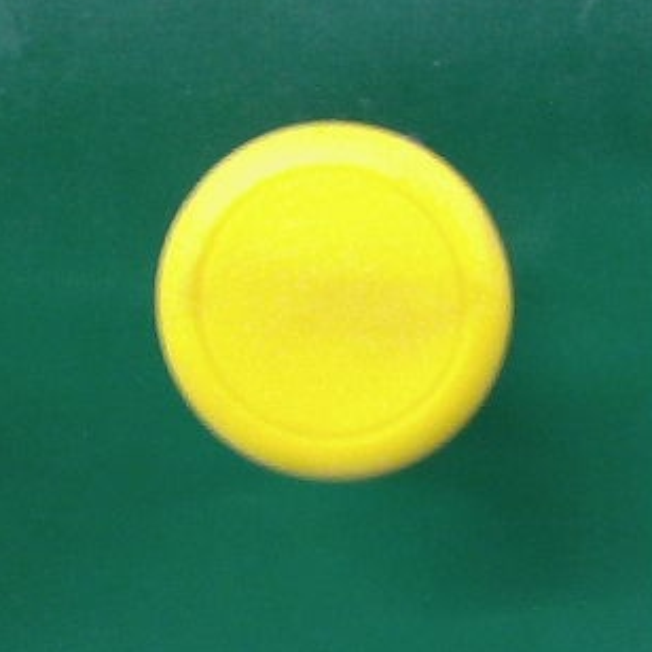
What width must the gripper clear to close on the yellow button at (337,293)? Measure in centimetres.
about 5.1 centimeters
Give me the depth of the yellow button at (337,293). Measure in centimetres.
about 13.8 centimeters
